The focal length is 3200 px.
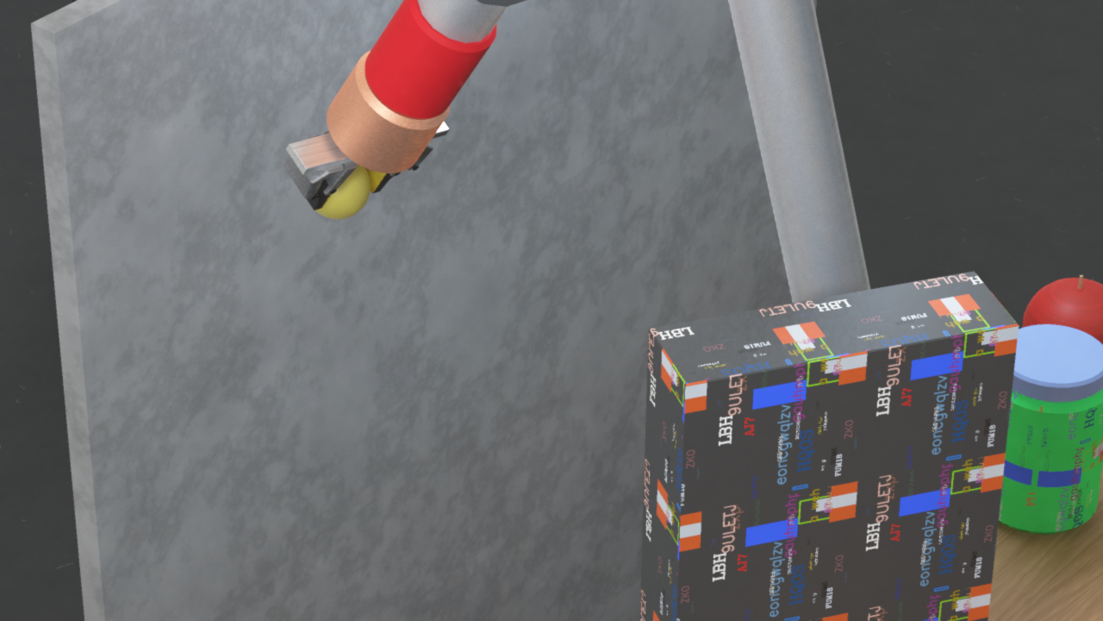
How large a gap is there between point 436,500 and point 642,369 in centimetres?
25.9

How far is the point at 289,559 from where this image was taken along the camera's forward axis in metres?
2.27

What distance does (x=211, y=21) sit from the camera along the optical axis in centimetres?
199.9

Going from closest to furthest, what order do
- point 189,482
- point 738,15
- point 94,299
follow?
point 738,15, point 94,299, point 189,482

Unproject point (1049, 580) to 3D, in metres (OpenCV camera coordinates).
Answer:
(0.324, 0.175, 2.083)

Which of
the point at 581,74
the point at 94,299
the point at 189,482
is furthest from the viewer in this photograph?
the point at 581,74

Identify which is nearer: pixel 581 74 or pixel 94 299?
pixel 94 299

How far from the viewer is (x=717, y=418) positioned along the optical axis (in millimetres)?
1740

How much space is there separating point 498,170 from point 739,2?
1.816 ft

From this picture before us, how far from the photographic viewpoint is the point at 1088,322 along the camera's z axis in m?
2.23

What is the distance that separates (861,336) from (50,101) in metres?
0.52

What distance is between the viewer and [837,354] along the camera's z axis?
5.730 feet

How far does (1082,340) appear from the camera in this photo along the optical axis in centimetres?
210.0

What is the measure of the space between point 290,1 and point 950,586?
57.2cm

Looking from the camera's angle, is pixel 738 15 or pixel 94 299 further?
pixel 94 299

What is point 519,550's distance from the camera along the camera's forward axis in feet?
8.29

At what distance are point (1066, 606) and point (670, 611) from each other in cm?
36.0

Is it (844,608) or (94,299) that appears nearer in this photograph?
(844,608)

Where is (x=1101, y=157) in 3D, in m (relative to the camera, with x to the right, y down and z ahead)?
(0.714, -0.198, 4.146)

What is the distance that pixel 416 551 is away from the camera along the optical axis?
240.8 cm

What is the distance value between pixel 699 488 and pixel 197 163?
45.5 centimetres

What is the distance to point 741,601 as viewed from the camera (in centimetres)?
181.6

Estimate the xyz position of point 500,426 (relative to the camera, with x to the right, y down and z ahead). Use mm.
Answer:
(-39, 89, 2441)
